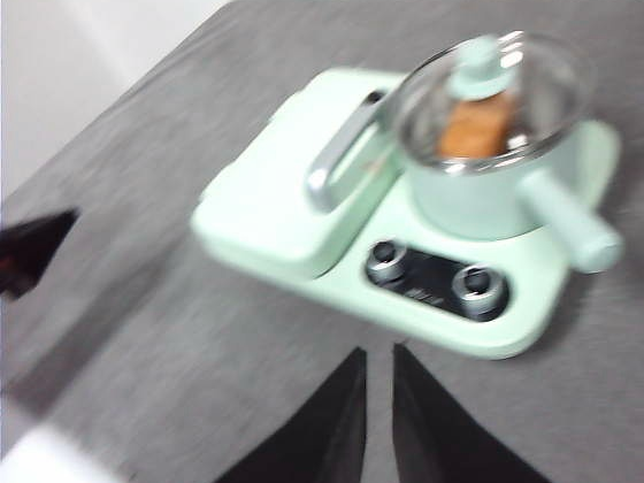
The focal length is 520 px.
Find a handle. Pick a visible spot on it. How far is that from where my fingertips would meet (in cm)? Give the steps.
Where the fingertips would meet: pixel (381, 364), depth ≈ 12.3 cm
Handle: pixel (593, 246), depth ≈ 33.1 cm
Forward = object depth − fingertip depth = 33.1 − 12.3 = 20.8 cm
Right of the fingertips ≈ 13.7 cm
Down from the fingertips ≈ -2.5 cm
Total distance = √(forward² + right² + down²) = √(20.8² + 13.7² + (-2.5)²) = 25.0 cm
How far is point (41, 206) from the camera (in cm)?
76.2
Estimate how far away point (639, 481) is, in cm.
34.8
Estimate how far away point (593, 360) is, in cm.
40.6
